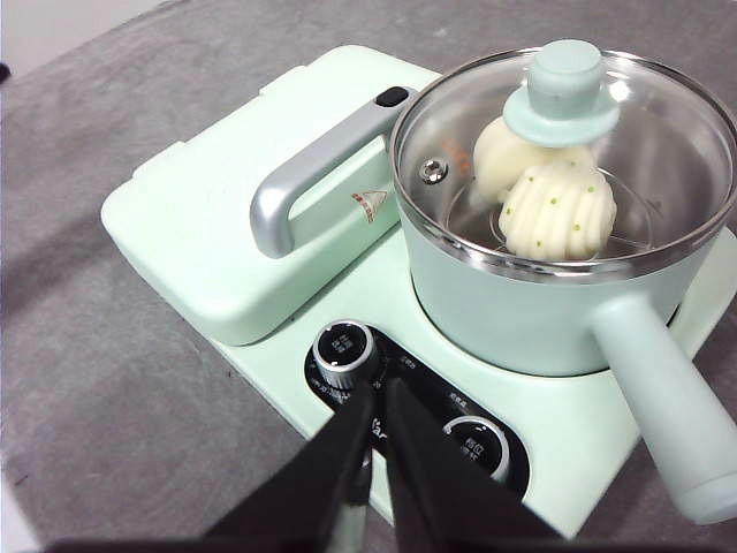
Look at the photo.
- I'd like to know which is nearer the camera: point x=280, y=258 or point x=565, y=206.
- point x=565, y=206
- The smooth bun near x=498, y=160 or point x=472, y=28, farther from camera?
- point x=472, y=28
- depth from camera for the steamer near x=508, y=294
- around 22.4 cm
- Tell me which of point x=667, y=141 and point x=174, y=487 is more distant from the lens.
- point x=174, y=487
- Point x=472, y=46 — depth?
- around 58.6 cm
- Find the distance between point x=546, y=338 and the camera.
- around 24.1 cm
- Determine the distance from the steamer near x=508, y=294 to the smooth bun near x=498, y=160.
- around 9.2 cm
